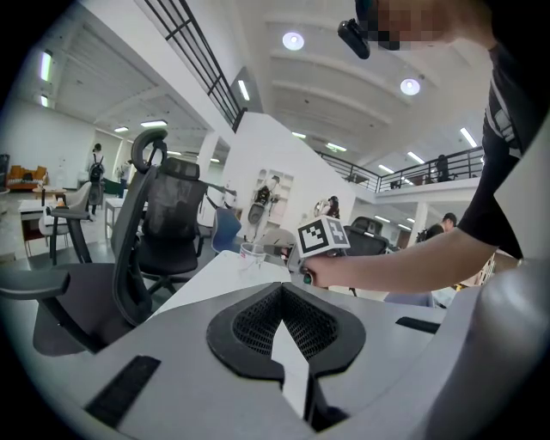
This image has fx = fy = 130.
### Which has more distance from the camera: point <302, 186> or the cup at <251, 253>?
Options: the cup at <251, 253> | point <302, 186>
point <302, 186>

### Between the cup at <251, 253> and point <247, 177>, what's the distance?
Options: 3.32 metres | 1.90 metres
3.32 metres

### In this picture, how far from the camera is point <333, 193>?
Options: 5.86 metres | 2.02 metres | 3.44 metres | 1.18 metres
3.44 metres

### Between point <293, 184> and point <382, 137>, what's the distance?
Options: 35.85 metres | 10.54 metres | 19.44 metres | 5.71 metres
5.71 metres

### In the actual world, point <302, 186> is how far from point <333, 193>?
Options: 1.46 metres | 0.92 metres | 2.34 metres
0.92 metres

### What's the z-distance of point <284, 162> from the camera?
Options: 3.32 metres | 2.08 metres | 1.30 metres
3.32 metres

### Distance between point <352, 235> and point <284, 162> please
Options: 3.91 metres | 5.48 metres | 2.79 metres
2.79 metres

